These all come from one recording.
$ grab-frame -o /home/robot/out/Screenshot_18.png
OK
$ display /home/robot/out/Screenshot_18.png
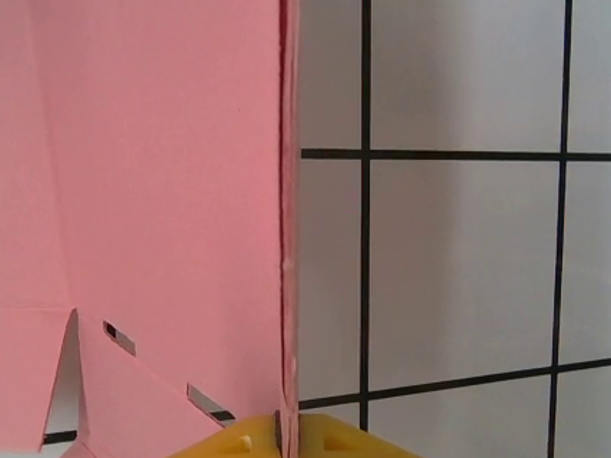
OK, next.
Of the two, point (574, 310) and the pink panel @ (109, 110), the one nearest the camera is the pink panel @ (109, 110).
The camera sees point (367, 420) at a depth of 236 mm.
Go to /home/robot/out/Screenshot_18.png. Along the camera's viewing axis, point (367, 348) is 233 mm out.
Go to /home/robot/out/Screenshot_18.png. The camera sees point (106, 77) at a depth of 130 mm.
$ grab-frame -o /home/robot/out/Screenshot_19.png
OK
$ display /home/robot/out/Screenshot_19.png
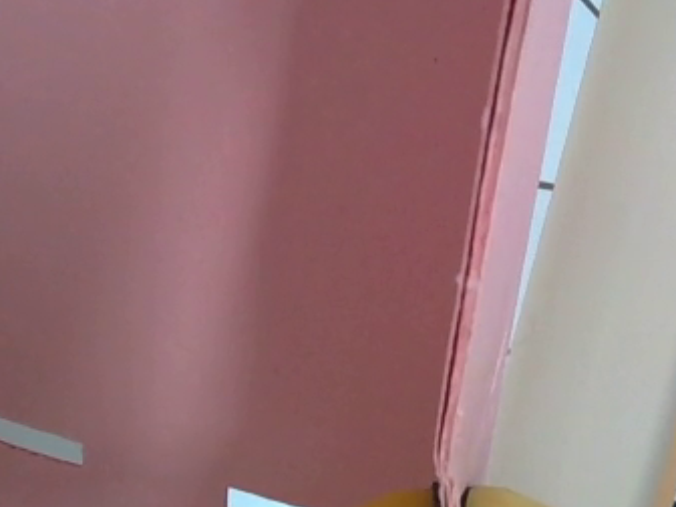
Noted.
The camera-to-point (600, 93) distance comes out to 456 mm.
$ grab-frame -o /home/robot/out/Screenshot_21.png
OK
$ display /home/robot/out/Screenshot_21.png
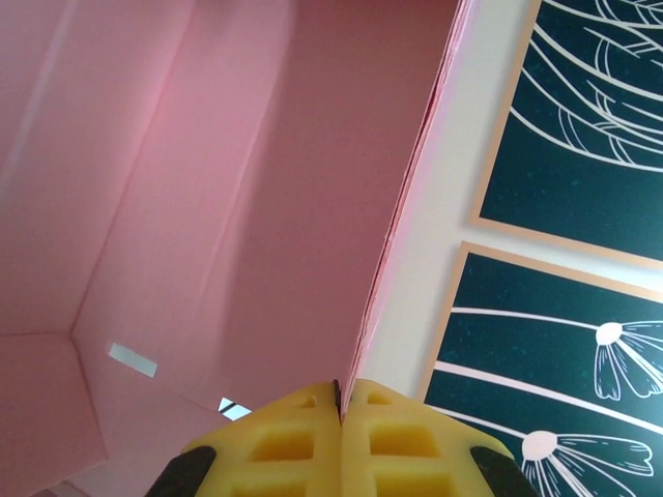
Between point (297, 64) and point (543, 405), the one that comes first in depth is point (297, 64).
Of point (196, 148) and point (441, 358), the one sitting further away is point (441, 358).
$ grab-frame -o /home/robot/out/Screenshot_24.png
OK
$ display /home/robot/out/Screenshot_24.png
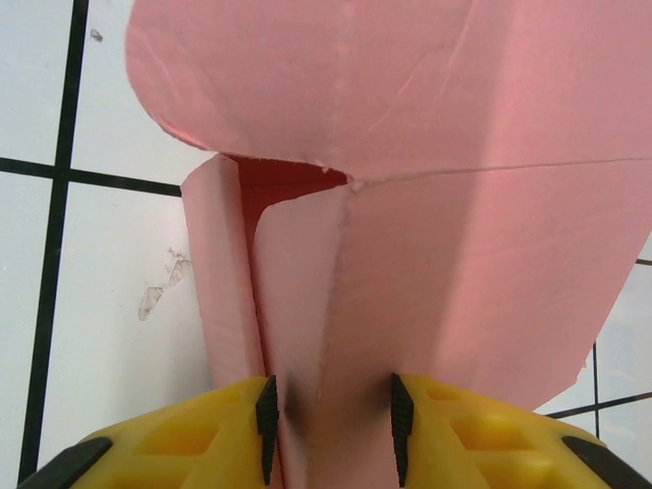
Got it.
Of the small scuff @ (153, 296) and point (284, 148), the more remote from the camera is the small scuff @ (153, 296).
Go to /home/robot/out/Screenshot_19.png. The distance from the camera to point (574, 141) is 457 mm.
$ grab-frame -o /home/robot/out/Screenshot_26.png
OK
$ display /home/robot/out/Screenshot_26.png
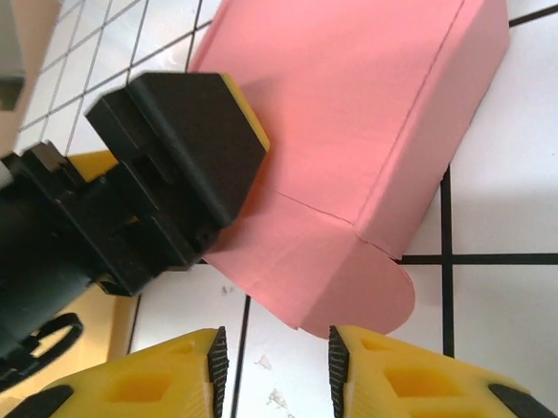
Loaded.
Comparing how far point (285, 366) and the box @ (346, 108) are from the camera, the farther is point (285, 366).
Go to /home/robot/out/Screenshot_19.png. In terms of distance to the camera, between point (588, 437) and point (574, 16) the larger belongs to point (588, 437).
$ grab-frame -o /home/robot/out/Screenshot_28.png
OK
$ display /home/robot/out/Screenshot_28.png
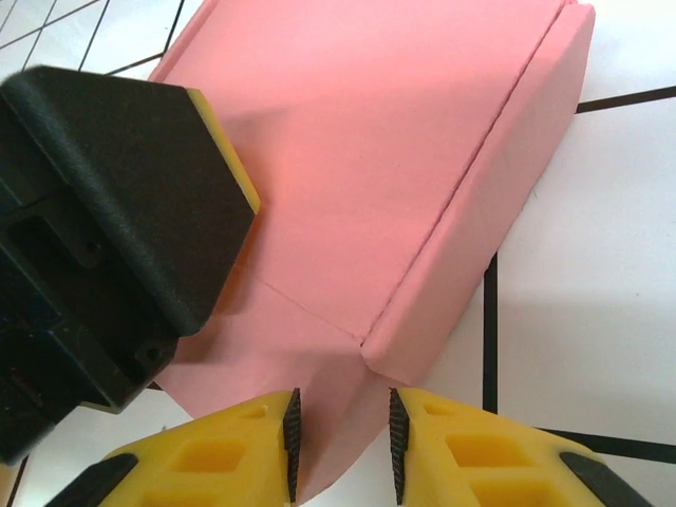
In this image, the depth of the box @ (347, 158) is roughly 113 mm.
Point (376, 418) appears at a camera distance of 112 mm.
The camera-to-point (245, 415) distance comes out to 77 mm.
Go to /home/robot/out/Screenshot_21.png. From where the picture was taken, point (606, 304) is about 443 mm away.
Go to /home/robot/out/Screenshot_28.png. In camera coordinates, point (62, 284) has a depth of 78 mm.
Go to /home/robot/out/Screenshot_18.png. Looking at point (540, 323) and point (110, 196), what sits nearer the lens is point (110, 196).
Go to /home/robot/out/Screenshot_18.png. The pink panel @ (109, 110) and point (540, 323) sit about 216 mm from each other.
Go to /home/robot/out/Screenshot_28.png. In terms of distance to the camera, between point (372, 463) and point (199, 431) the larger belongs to point (372, 463).
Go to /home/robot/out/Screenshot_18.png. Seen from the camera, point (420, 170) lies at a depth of 236 mm.
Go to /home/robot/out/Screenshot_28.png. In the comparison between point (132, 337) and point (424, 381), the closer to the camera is point (132, 337).
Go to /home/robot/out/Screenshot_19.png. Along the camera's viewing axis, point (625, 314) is 465 mm out.
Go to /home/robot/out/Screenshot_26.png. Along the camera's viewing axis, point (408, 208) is 145 mm out.
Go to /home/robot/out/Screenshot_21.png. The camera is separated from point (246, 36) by 127 mm.
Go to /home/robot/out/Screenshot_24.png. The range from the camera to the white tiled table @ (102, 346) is 119 mm.
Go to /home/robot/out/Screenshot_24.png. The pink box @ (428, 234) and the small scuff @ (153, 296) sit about 89 mm from each other.
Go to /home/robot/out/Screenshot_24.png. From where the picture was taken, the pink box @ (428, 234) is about 85 mm away.
